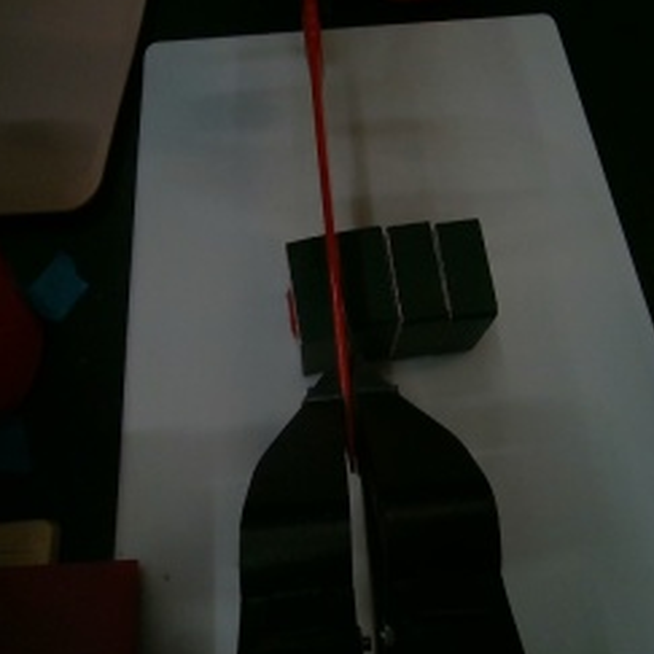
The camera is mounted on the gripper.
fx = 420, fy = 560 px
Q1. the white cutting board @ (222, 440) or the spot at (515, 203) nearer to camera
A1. white cutting board @ (222, 440)

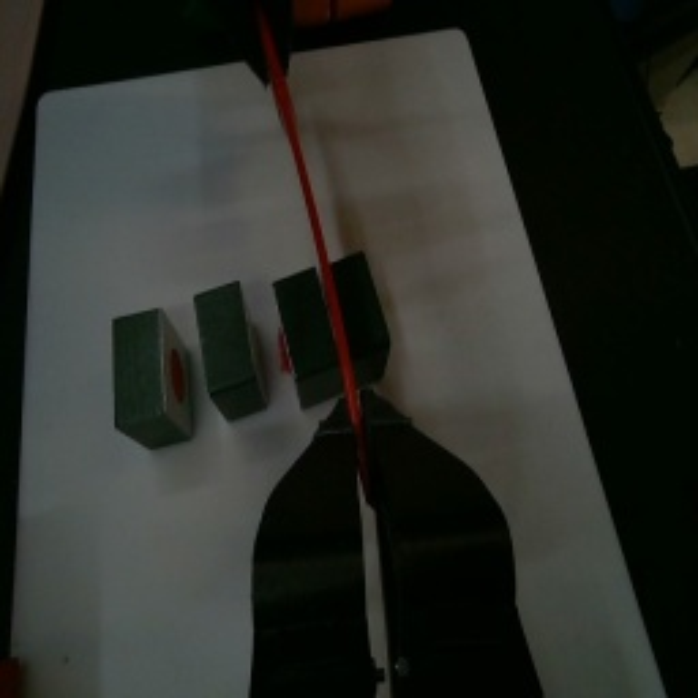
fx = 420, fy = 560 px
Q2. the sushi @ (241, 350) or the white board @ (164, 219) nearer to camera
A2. sushi

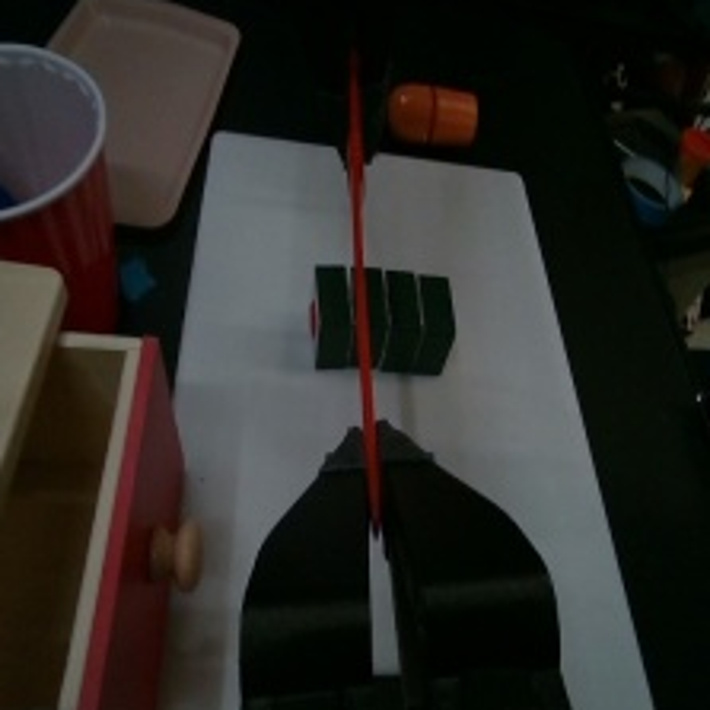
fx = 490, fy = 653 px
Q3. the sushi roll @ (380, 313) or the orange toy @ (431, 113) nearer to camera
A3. sushi roll

